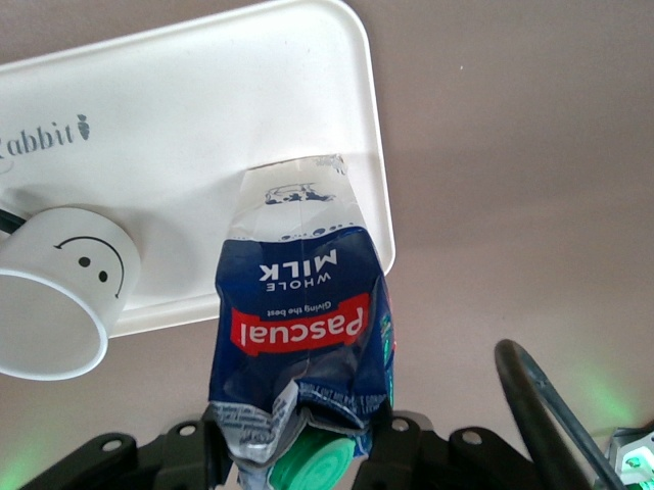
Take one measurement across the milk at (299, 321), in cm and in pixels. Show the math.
Physical size ≈ 6.2 cm
Edges: (219, 319), (393, 325)
Apparent size = sqrt((393 - 219)^2 + (325 - 319)^2) = 174 px
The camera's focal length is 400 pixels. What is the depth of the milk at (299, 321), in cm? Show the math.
Distance from the camera = focal length * physical size / apparent size = 400 * 6.2 / 174 = 14.3 cm
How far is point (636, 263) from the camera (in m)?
0.363
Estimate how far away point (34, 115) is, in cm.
25.5
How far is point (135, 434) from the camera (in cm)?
44.8
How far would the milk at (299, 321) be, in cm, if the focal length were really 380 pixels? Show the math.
Distance from the camera = focal length * physical size / apparent size = 380 * 6.2 / 174 = 13.5 cm
